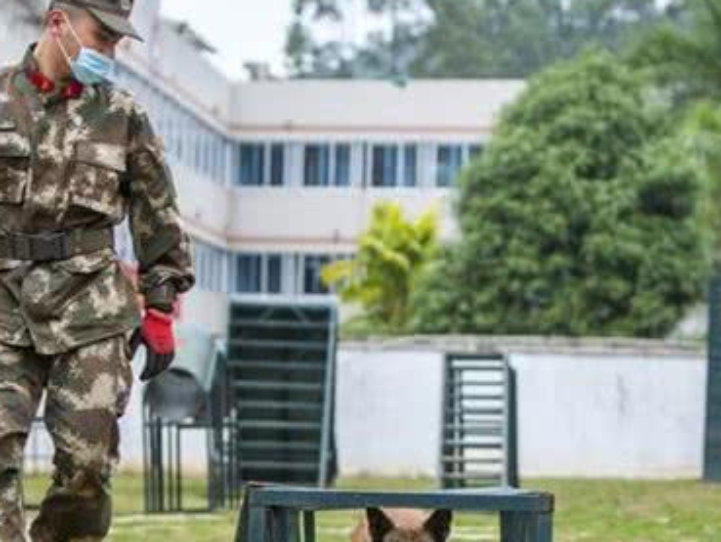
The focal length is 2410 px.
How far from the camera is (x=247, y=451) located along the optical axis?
2497cm

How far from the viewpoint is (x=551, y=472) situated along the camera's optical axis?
112 ft

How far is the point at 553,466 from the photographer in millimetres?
34250

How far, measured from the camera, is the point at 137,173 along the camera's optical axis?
27.7 feet

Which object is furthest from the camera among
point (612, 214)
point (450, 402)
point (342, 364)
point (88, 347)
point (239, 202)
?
point (239, 202)

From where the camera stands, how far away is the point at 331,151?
2380 inches

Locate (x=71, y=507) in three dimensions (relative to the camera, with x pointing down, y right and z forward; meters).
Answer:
(0.81, -0.99, 8.22)

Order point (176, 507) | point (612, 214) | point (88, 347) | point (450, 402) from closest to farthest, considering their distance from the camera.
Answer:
point (88, 347), point (176, 507), point (450, 402), point (612, 214)

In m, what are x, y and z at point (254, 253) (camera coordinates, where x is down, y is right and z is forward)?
(-0.45, -2.68, 61.30)

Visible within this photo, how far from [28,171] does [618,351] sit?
2685 centimetres

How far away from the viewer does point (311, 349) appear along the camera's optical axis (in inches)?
1008

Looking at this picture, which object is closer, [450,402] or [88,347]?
[88,347]

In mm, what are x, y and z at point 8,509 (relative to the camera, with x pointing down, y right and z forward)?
(781, -1152, 7885)

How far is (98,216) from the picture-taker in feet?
27.1

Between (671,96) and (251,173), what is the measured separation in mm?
11039

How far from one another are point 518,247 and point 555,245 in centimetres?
94

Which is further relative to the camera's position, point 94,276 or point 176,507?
point 176,507

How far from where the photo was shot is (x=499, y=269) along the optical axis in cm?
4719

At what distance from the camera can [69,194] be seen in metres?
8.17

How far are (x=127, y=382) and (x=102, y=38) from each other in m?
1.18

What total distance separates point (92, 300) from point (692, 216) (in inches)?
1602

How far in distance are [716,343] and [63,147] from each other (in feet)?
77.7

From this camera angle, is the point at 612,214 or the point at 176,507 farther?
the point at 612,214
